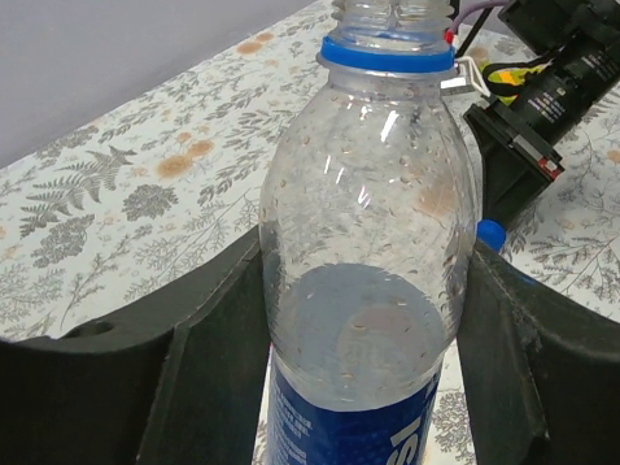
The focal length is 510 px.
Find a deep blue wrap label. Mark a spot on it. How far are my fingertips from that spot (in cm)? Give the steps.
Where the fingertips would meet: at (365, 236), depth ~ 14.9 cm
Deep blue wrap label: at (315, 443), depth ~ 12.8 cm
Forward = object depth - fingertip depth = 12.8 - 14.9 = -2.1 cm
Right of the fingertips ~ -1.2 cm
Down from the fingertips ~ 5.0 cm
Distance = sqrt(forward**2 + right**2 + down**2) = sqrt((-2.1)**2 + (-1.2)**2 + 5.0**2) = 5.6 cm
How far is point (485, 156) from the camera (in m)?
0.464
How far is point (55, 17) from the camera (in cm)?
62.2
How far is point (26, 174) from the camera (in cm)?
61.1
